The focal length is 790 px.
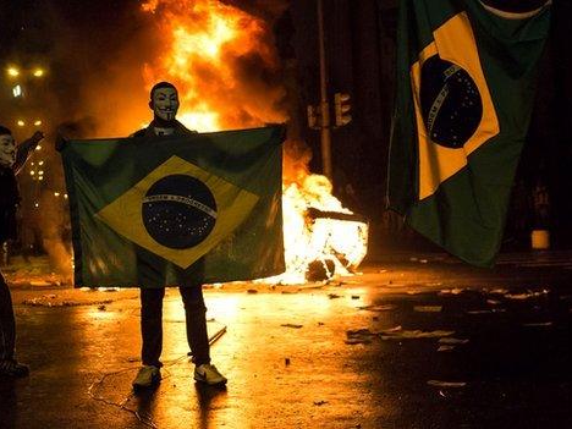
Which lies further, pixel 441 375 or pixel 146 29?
pixel 146 29

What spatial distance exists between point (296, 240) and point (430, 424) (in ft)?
33.4

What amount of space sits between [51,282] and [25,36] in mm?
12745

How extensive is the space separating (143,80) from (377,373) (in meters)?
12.4

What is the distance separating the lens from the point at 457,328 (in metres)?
7.89

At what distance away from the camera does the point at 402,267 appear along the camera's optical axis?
17362mm

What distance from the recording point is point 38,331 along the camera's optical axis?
8125 mm

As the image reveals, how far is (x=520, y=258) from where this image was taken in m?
19.2

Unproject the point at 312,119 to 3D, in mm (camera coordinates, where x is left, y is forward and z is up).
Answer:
(-674, 20354, 2452)

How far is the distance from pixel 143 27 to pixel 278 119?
344 centimetres

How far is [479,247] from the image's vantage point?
4672 millimetres

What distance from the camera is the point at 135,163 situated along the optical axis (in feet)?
18.6

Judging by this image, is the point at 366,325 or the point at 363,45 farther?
the point at 363,45

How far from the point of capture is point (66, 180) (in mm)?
5735

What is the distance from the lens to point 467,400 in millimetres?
4796

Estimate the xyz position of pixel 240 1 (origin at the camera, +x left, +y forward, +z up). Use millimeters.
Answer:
(980, 16850, 4545)

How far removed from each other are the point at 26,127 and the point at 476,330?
2492cm

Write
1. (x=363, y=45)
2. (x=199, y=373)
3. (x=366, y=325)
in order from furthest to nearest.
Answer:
(x=363, y=45), (x=366, y=325), (x=199, y=373)

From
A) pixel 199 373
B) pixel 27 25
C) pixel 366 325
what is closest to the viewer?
pixel 199 373

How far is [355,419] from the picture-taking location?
4393 mm

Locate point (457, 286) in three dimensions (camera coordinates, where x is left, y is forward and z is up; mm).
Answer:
(-2692, 12504, -1132)

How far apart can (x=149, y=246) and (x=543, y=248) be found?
63.6 ft

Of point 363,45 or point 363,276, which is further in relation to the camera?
point 363,45
